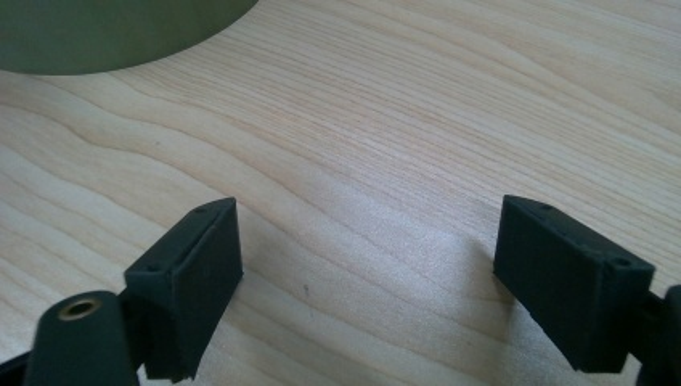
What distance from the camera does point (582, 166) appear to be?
0.395 feet

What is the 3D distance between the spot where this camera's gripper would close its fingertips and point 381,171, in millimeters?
17

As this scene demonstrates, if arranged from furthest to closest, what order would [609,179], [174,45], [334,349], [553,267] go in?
[174,45] → [609,179] → [334,349] → [553,267]

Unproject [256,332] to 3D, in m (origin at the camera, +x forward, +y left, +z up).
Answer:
(0.094, 0.023, -0.038)

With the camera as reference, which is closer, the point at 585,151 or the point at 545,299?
the point at 545,299

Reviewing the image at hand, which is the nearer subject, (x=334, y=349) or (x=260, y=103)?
(x=334, y=349)

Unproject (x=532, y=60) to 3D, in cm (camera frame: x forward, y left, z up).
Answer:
(14.7, -8.2, 5.6)

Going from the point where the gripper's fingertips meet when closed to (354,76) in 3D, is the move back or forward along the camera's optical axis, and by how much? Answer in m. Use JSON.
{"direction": "forward", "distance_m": 0.029}

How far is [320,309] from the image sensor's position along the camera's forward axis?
9.7 centimetres

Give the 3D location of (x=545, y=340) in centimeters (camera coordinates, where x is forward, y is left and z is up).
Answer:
(9.3, -5.5, -4.0)

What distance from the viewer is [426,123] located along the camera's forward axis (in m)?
0.13

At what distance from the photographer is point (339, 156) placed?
4.82 inches

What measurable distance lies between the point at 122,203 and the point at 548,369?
13.4 centimetres

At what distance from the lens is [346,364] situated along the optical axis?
0.09 metres

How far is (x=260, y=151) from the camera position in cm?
12.3

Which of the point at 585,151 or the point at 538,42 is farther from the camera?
the point at 538,42

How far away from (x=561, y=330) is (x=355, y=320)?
0.05 m

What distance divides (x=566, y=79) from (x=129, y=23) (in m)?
0.17

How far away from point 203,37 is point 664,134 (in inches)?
7.30

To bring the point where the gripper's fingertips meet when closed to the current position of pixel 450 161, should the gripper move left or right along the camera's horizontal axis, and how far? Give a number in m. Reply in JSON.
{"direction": "right", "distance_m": 0.030}

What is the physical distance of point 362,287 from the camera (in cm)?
10.0

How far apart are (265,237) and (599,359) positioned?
3.33 inches

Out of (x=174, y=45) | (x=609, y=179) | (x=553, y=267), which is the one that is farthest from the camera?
(x=174, y=45)

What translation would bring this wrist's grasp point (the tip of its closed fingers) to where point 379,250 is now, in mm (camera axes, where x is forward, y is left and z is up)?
(-6, -3, -11)

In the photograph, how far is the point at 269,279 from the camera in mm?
101

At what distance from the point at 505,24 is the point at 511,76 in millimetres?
34

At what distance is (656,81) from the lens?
140 mm
